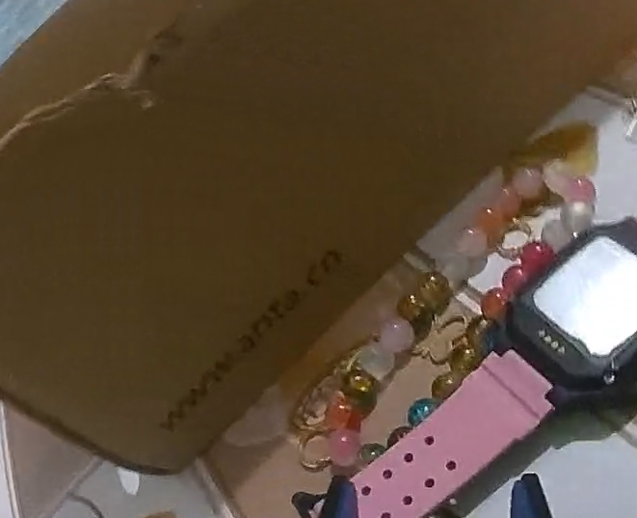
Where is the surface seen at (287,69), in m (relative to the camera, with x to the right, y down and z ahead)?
(-0.009, -0.045, 0.139)

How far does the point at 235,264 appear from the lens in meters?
0.160

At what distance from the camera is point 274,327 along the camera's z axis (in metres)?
0.179

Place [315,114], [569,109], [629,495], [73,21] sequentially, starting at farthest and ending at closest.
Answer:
[73,21]
[569,109]
[315,114]
[629,495]

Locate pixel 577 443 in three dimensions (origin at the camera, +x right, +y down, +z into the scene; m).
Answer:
(0.063, 0.044, 0.130)

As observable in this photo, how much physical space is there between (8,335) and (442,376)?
4.64 inches

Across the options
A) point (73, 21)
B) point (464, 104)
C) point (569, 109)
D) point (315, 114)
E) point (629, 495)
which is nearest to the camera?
point (629, 495)

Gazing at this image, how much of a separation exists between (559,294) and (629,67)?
12.0 cm

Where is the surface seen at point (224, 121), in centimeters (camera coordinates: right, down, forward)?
(-2.3, -3.3, 13.8)

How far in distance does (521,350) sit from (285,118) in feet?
0.273

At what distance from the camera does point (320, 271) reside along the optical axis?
0.585 ft

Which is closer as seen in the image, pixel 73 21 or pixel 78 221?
pixel 78 221

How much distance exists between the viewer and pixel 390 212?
0.596 ft

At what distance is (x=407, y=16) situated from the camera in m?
0.145

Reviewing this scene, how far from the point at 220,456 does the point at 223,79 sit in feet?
0.384

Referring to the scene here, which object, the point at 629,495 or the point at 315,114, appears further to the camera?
the point at 315,114

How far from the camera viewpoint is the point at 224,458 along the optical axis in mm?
183

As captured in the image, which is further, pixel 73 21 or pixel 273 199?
pixel 73 21

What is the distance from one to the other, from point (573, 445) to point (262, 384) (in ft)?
0.325

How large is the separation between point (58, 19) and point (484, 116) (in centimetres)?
24.1

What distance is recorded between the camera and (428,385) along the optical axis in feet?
0.534

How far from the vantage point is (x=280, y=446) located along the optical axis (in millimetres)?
176

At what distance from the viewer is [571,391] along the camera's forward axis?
0.129 meters
